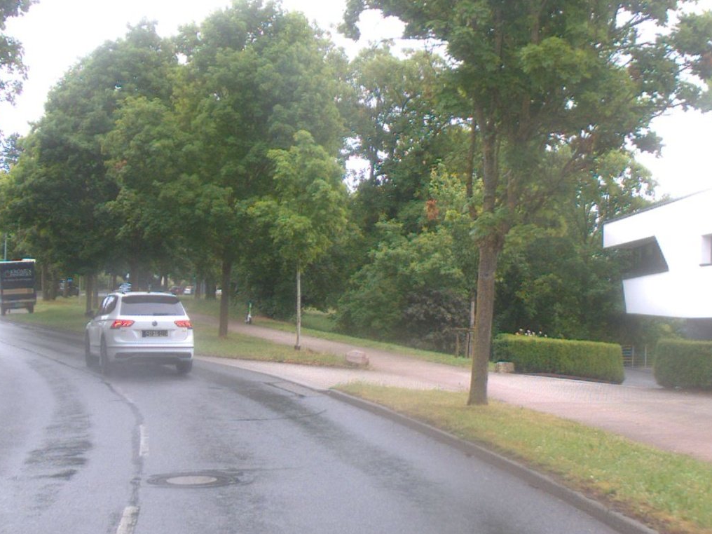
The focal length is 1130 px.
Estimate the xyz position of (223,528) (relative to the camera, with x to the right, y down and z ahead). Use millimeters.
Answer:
(-907, 1711, 7736)

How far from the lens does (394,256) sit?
53.5 metres

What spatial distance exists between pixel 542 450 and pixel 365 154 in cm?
5291

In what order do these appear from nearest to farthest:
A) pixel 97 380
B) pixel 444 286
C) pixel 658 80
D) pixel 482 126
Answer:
pixel 658 80
pixel 482 126
pixel 97 380
pixel 444 286

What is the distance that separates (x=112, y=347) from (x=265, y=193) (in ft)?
47.3

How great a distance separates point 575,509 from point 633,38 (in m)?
8.72

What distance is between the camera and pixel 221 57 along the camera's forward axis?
34.7 meters

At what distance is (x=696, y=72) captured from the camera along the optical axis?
15.6 metres

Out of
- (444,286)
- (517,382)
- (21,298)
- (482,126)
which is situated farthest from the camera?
(21,298)

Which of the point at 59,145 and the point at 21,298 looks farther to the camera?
the point at 21,298

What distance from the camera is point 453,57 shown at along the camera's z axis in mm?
14053

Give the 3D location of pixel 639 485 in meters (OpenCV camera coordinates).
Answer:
(2.11, 1.56, 8.37)

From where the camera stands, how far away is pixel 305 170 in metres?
31.6

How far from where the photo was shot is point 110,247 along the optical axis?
4445 centimetres

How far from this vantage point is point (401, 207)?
202 feet

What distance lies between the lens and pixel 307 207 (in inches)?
1481

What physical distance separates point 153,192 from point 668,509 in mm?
30328

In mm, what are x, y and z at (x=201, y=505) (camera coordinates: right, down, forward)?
(-1168, 1720, 8523)

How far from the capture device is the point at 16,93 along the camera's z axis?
116 ft

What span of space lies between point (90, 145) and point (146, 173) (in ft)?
22.6

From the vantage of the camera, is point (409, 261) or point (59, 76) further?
point (409, 261)

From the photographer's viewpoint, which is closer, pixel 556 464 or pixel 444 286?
pixel 556 464

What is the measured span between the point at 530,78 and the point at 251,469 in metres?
6.95
